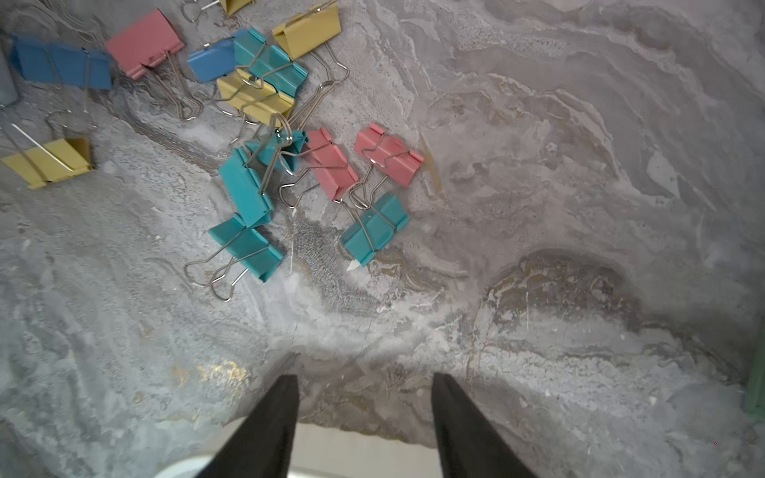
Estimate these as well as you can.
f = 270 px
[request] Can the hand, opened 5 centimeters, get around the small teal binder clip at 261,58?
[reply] yep
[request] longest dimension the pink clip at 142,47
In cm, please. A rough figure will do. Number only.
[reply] 5
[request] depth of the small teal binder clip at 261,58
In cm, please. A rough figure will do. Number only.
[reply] 21
